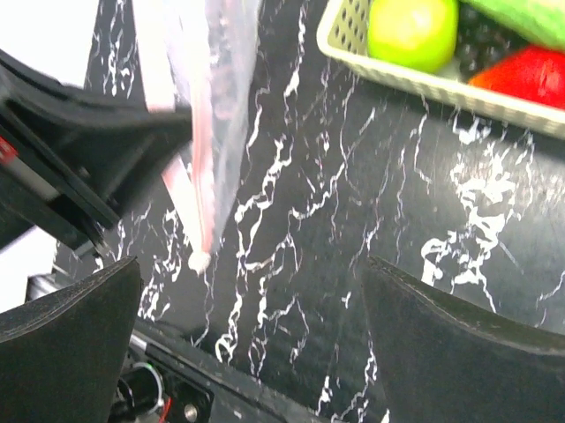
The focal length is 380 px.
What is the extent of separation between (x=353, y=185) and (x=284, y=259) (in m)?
0.11

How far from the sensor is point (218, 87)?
0.21 meters

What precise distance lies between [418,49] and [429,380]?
11.12 inches

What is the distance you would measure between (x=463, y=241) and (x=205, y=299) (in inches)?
11.93

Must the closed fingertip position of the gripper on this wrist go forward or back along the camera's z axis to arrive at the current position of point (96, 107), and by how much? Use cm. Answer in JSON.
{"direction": "forward", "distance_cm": 3.5}

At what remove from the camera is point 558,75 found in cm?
27.9

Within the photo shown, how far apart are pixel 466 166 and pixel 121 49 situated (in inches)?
19.89

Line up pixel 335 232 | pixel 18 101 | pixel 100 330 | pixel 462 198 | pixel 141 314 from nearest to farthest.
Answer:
pixel 100 330, pixel 18 101, pixel 462 198, pixel 335 232, pixel 141 314

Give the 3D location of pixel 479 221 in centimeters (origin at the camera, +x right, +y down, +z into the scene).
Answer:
(17.3, 0.9, 35.0)

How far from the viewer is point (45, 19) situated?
1.846 feet

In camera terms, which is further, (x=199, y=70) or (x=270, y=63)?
(x=270, y=63)

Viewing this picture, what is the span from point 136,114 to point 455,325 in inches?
7.02

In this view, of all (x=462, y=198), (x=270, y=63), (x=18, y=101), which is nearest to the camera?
(x=18, y=101)

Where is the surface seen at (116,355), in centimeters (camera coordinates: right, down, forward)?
(-5.3, 4.6, 11.8)

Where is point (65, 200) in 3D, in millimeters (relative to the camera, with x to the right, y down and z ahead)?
(-107, -5, 181)

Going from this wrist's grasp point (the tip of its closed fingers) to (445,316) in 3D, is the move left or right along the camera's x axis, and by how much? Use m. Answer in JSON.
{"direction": "right", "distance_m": 0.050}

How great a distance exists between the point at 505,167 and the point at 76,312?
35.4 centimetres

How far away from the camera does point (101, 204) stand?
18.8 cm

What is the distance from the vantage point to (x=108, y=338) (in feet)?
0.36

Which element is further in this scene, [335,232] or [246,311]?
[246,311]

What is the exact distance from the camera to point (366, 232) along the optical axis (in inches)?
15.51

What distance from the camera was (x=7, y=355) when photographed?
65 mm

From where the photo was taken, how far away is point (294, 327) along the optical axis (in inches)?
16.76

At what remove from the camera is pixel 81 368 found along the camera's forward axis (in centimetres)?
9.4

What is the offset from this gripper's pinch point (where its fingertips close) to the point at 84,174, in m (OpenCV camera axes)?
(-0.086, -0.039, 0.036)

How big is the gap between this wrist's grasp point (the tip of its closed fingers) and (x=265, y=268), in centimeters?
30.0

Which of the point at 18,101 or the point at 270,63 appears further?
the point at 270,63
